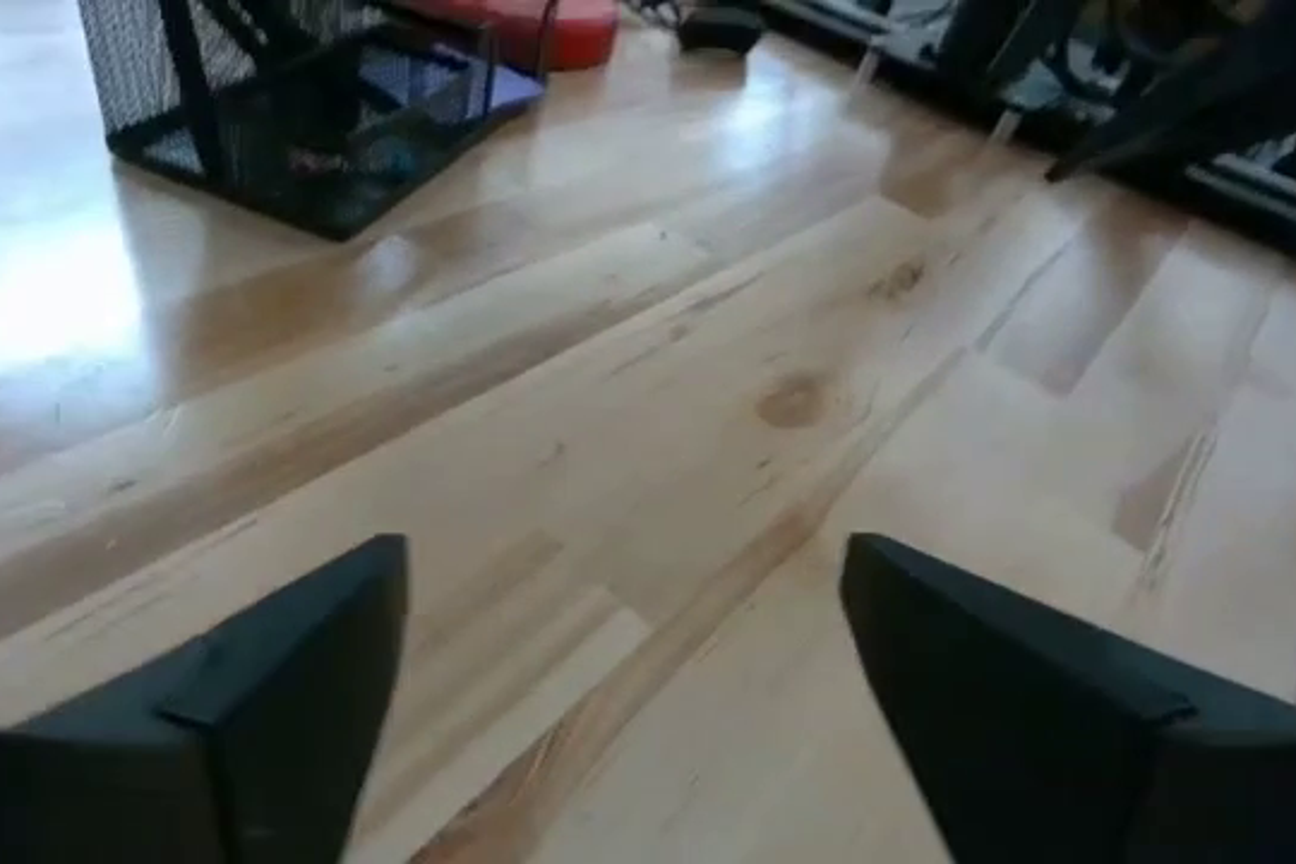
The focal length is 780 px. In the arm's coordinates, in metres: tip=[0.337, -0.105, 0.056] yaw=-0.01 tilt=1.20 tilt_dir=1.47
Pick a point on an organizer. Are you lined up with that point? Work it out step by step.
Organizer: at (298, 97)
Spot straight below the gripper: (548, 787)
Error right in the picture ≈ -0.112 m
Error up in the picture ≈ 0.255 m
Picture right, in the arm's axes = (cos(yaw), sin(yaw)) = (cos(-0.01), sin(-0.01)) = (1.000, -0.010)
Picture up, in the arm's axes = (-sin(yaw), cos(yaw)) = (0.010, 1.000)
Move = error right × picture right + error up × picture up = -0.112 × (1.000, -0.010) + 0.255 × (0.010, 1.000) = (-0.109, 0.256) m
Target = tip + move = (0.337, -0.105) + (-0.109, 0.256) = (0.228, 0.151) m
Length of the move = √((-0.109)² + 0.256²) = 0.278 m
Lined up (within 0.02 m)? 0.278 ≥ 0.02, so no
